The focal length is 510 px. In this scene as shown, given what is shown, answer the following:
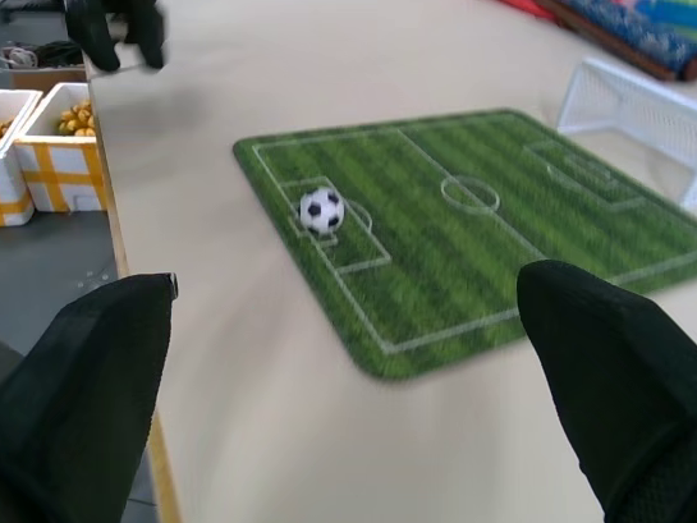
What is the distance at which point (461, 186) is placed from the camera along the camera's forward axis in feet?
0.978

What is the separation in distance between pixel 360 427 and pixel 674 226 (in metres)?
0.225

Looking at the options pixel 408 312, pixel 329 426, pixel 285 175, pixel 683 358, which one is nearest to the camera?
pixel 683 358

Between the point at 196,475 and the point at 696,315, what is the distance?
21.8 cm

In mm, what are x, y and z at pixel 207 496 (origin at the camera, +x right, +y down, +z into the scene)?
(-41, 69, 147)

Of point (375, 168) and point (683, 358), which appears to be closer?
point (683, 358)

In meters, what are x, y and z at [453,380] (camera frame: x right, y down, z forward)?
(0.038, 0.044, 0.188)

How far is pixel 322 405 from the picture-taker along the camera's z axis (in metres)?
0.174

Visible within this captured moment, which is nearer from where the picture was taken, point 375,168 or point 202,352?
point 202,352

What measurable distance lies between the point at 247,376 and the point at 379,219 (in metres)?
0.116

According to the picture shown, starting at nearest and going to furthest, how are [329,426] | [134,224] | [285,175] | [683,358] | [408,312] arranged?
[683,358] < [329,426] < [408,312] < [134,224] < [285,175]

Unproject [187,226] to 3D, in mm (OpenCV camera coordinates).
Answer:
(-79, -17, 246)

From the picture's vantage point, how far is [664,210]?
298 millimetres

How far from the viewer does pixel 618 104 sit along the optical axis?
36.1 centimetres

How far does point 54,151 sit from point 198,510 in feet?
4.581

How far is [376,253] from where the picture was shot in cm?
24.1

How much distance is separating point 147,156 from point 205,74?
141mm

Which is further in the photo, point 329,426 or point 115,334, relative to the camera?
point 329,426

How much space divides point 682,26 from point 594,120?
0.326 m

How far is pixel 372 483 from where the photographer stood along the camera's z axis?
0.155 meters

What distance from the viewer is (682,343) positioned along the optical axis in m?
0.068

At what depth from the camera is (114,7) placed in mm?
268

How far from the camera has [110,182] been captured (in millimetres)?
273
